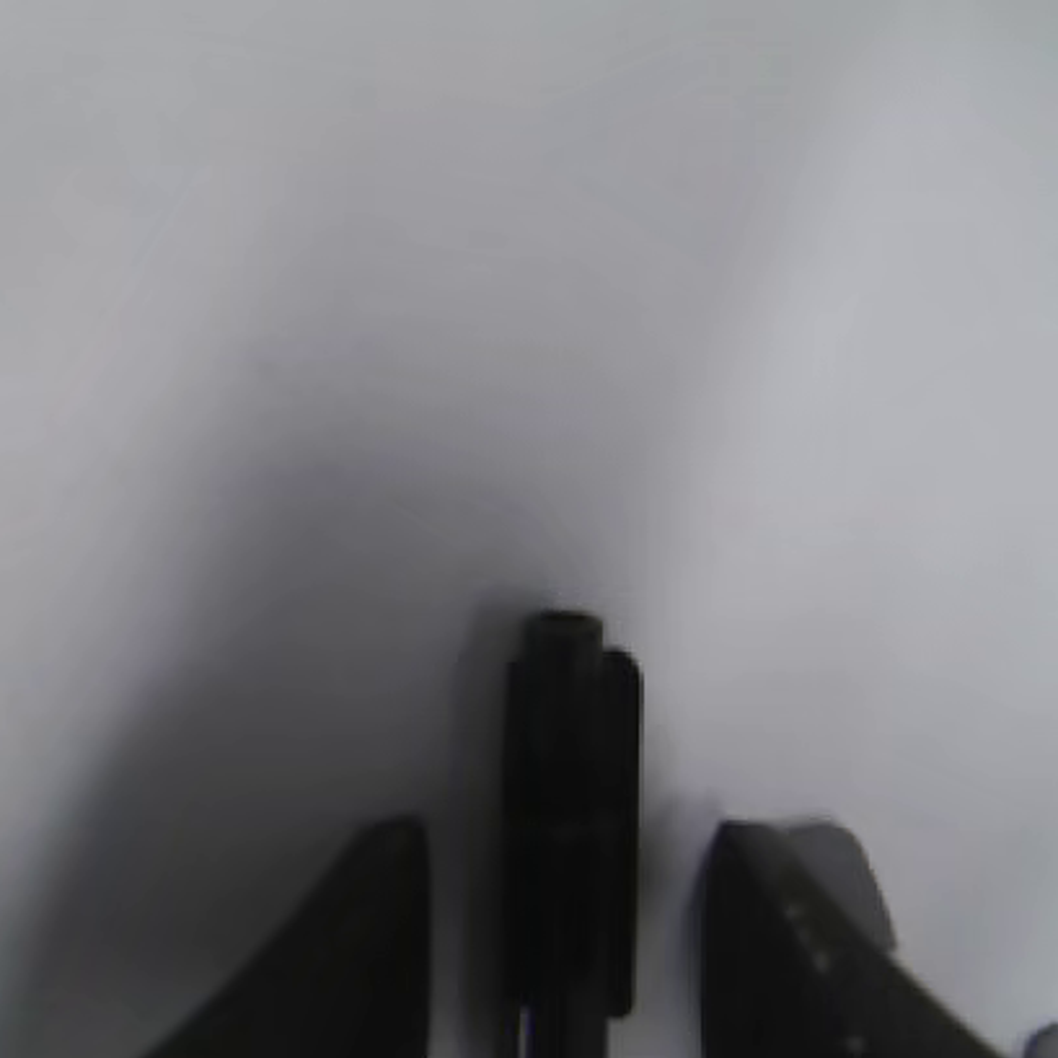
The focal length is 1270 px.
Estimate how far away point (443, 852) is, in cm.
12.2
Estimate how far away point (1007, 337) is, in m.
0.126
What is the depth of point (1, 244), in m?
0.098
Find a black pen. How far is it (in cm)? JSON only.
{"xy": [572, 686], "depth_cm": 11.4}
